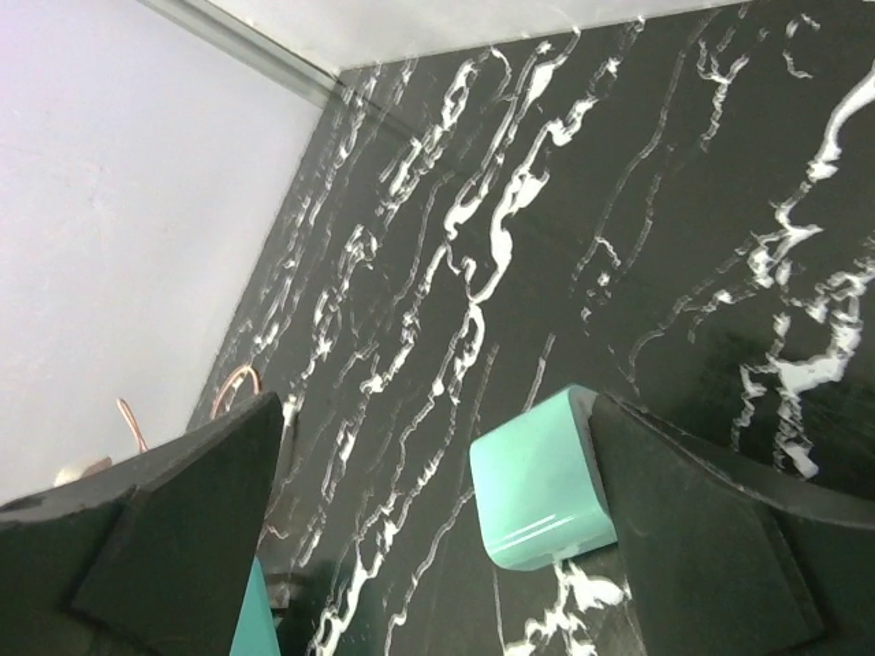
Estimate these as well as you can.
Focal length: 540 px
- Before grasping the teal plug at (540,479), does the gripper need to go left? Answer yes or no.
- no
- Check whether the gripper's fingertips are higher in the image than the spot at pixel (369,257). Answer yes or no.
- no
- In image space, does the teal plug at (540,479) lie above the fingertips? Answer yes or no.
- no
